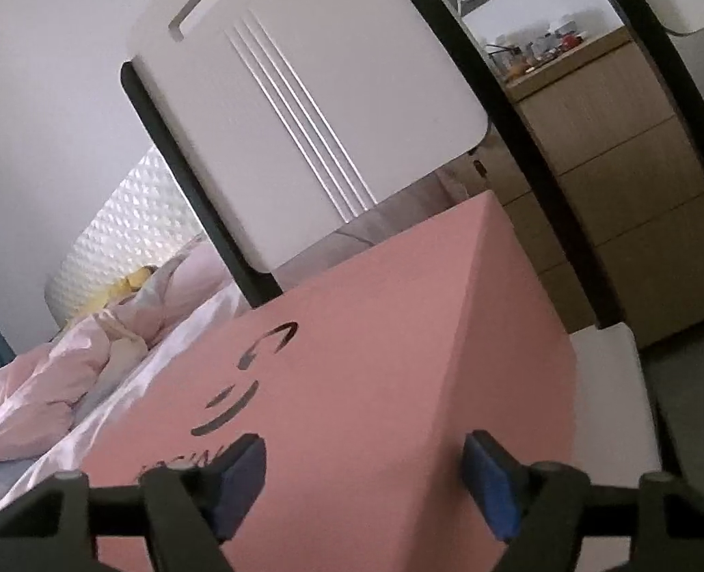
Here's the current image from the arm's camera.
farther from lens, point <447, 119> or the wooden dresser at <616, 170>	The wooden dresser at <616, 170>.
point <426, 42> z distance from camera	37.7 centimeters.
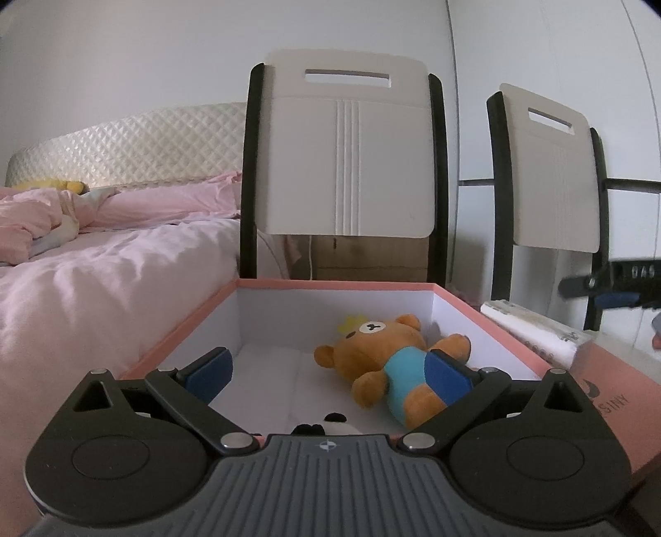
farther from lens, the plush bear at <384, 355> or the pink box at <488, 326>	The plush bear.
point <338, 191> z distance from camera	47.9 centimeters.
